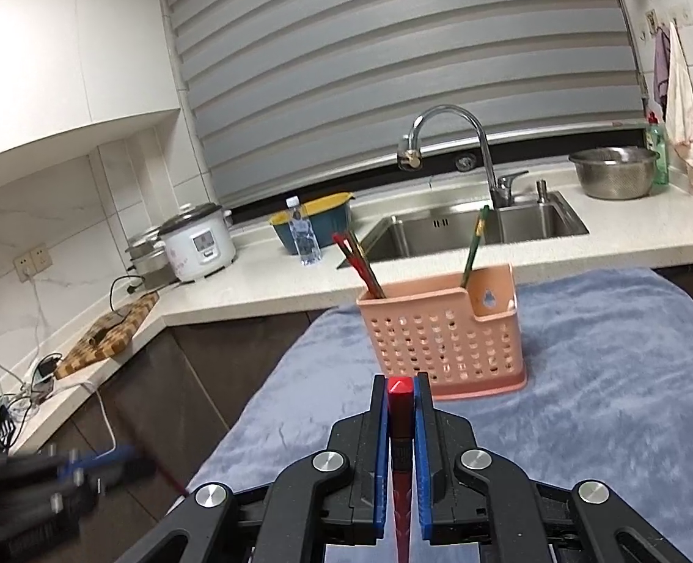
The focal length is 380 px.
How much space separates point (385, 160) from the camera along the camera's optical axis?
124.9 cm

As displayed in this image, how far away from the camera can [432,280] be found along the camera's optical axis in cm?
46.6

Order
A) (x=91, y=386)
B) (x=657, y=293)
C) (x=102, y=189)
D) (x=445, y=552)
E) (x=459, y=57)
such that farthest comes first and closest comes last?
(x=102, y=189), (x=459, y=57), (x=91, y=386), (x=657, y=293), (x=445, y=552)

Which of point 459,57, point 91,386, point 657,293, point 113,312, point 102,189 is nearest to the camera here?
point 657,293

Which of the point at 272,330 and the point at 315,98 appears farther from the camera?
the point at 315,98

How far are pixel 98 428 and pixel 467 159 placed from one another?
136.5cm

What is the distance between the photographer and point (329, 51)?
1.142 m

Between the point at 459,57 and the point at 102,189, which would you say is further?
the point at 102,189

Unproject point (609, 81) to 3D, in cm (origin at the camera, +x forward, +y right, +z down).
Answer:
(86.2, 80.2, -65.5)

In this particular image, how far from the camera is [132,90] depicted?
114.0 centimetres

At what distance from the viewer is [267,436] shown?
1.609 ft

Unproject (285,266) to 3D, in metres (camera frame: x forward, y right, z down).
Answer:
(1.063, -0.174, -0.042)

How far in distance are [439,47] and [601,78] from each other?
0.537m

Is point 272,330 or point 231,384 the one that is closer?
point 272,330

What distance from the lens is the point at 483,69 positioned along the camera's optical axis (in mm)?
1008

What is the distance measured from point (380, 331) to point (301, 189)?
1.068m

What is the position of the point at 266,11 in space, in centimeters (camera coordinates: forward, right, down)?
(113.7, -33.8, -100.4)

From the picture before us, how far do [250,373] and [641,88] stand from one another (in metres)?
1.506

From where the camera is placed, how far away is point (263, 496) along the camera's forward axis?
0.252ft

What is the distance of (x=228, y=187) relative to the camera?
1515 mm

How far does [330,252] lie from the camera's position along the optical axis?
1.040 meters

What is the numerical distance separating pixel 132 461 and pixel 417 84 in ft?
4.070

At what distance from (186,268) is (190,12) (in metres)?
1.102
